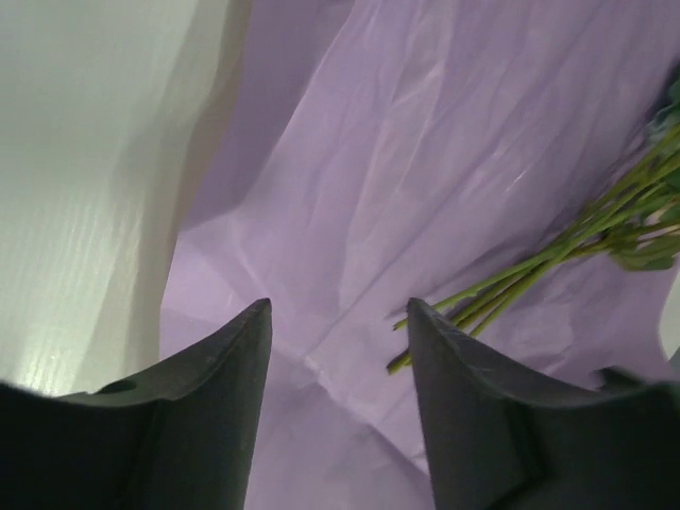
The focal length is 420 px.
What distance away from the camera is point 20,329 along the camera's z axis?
17.5cm

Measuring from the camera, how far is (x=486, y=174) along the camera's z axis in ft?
0.857

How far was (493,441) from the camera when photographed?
66mm

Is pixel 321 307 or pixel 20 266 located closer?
pixel 20 266

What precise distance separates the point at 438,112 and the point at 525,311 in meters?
0.222

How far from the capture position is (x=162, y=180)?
0.574 ft

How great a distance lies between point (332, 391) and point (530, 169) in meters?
0.205

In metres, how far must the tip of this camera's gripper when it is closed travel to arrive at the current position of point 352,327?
0.124

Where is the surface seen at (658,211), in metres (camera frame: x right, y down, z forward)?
(0.274, -0.040, 0.357)

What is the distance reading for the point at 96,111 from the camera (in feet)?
0.500

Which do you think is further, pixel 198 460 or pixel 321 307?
pixel 321 307

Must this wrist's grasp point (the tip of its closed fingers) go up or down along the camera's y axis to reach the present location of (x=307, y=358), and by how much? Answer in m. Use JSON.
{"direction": "down", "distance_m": 0.046}

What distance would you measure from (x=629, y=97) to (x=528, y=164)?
99 millimetres

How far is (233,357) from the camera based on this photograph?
98mm

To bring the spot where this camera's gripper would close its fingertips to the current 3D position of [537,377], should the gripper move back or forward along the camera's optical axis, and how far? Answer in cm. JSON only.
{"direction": "back", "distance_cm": 7.1}

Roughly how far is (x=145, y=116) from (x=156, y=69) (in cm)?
1.8

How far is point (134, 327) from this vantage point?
0.200m

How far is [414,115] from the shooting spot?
0.677ft

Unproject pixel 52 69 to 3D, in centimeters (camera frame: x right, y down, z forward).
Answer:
(-10.0, -6.5, 14.1)

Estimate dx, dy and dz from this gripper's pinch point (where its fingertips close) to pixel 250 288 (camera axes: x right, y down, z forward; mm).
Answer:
(-46, -2, 64)

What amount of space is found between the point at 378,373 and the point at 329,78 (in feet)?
0.697

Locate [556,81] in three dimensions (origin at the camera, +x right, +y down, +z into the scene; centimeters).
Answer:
(13.0, -10.9, 25.2)

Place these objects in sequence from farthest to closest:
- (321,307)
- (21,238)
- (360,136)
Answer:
(321,307)
(360,136)
(21,238)

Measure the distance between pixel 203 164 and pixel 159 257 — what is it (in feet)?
0.160

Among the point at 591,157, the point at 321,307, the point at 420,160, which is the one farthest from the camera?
the point at 591,157

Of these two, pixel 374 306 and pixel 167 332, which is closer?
pixel 167 332

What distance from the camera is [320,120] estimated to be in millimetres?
178
